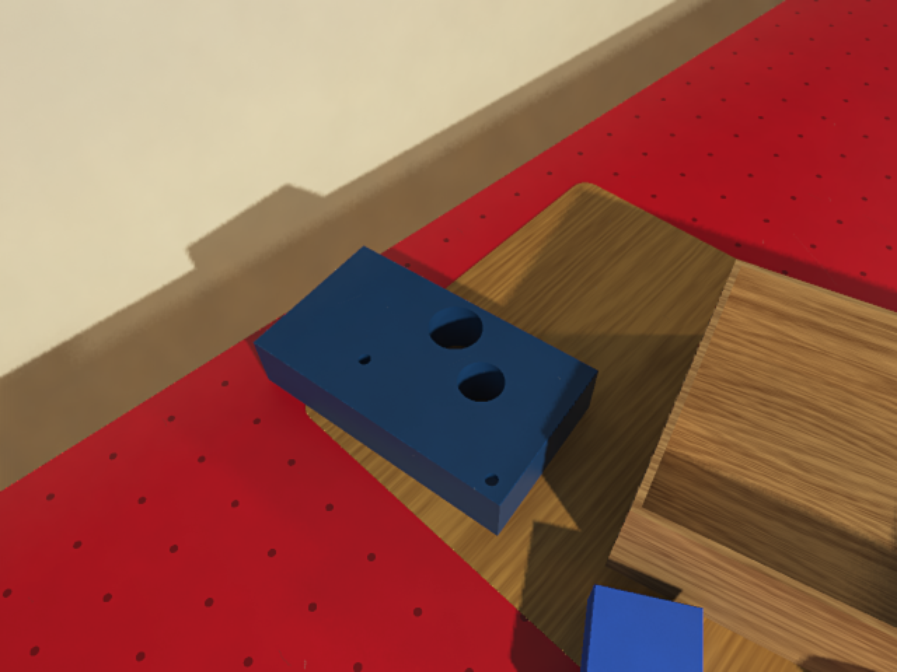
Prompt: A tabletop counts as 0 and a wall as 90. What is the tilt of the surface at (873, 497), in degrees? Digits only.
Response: 0

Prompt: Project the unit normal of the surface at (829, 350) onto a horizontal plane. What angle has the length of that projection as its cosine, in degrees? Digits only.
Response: 0

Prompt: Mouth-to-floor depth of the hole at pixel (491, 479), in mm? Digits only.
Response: 4

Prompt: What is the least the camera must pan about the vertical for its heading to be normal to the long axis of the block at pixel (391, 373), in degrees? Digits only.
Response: 37

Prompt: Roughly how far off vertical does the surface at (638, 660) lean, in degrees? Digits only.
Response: 90

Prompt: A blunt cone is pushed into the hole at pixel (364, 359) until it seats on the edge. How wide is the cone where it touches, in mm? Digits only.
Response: 8

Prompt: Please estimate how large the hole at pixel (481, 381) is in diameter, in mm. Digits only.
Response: 27

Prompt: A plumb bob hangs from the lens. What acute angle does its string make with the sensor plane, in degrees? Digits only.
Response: 52

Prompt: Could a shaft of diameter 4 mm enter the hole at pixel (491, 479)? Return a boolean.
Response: true

